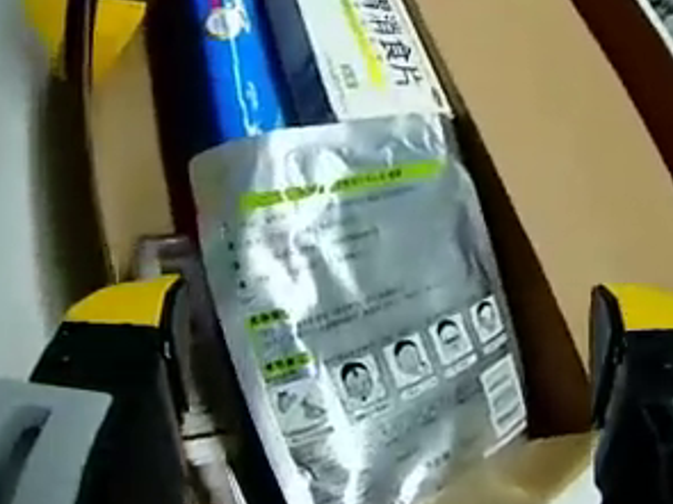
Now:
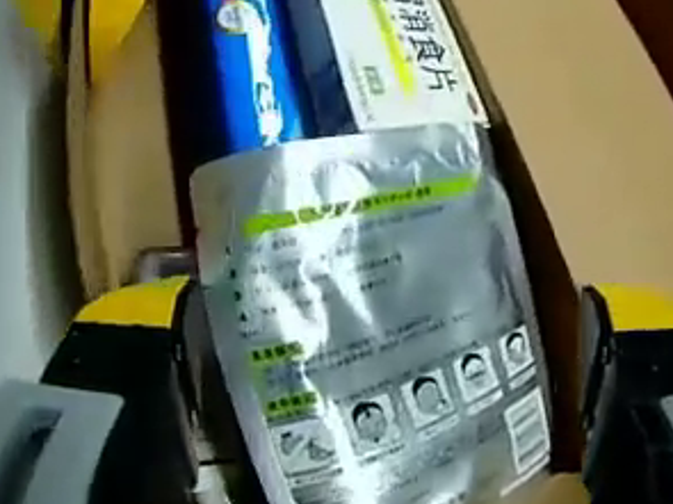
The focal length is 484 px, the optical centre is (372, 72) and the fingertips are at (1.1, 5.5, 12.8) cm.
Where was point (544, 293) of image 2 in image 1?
[510, 267]
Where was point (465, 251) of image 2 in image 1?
[435, 227]
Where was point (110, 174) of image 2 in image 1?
[108, 166]
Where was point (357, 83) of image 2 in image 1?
[334, 79]
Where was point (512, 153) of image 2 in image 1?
[475, 142]
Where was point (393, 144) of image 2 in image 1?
[367, 132]
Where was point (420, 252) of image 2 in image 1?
[395, 227]
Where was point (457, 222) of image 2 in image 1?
[426, 201]
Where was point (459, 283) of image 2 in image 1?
[431, 256]
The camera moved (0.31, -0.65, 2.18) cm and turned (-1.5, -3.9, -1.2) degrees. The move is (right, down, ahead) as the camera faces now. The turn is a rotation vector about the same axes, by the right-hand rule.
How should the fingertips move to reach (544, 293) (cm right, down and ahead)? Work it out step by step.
In image 1: (510, 267)
Lens distortion: too large to triangulate
Depth ≈ 16.6 cm
Right of the camera ≈ 6.7 cm
Down from the camera ≈ 8.6 cm
Offset = (right, down, depth) - fingertips = (6.7, 8.6, 16.6) - (1.1, 5.5, 12.8) = (5.6, 3.1, 3.8) cm
Between the fingers? no
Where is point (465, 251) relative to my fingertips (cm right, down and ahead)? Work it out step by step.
In image 1: (435, 227)
Lens distortion: too large to triangulate
Depth ≈ 16.0 cm
Right of the camera ≈ 3.3 cm
Down from the camera ≈ 6.3 cm
Offset = (right, down, depth) - fingertips = (3.3, 6.3, 16.0) - (1.1, 5.5, 12.8) = (2.2, 0.8, 3.2) cm
Between the fingers? no
